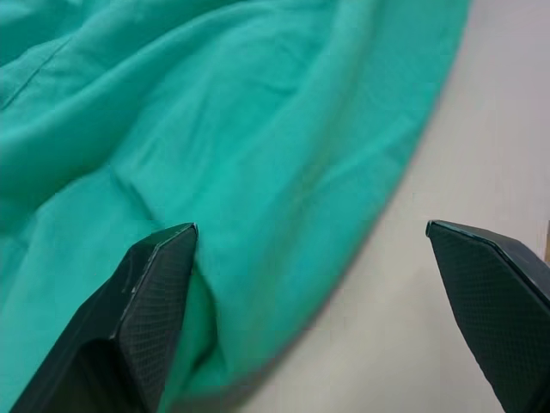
Q1. Tell me the distance from the viewpoint to point (x=113, y=89). Measure in meters.
A1. 0.126

Q2. Tell me the distance between the camera and point (x=419, y=171). Measure in meters.
A2. 0.140

Q3. What's the depth of point (x=232, y=75) in this frame in meters?
A3. 0.128

Q4. Tell me the distance between the camera and point (x=116, y=216). Measure in meters.
A4. 0.118

Q5. For the log: distance between point (x=116, y=216) and point (x=265, y=127) in meters?
A5. 0.060

Q6. What's the range from the camera to point (x=343, y=174) in meters?
A6. 0.120

Q7. How distant is point (x=113, y=89) from point (x=419, y=171) in meters?
A7. 0.125

Q8. Camera distance of point (x=265, y=127) in meters?
A8. 0.118

